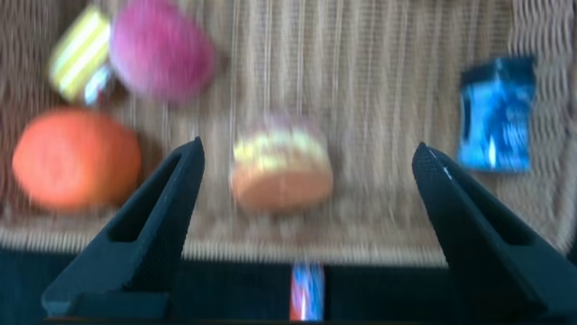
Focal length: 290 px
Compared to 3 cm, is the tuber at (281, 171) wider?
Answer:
Yes
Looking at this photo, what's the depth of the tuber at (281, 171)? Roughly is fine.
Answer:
~19 cm
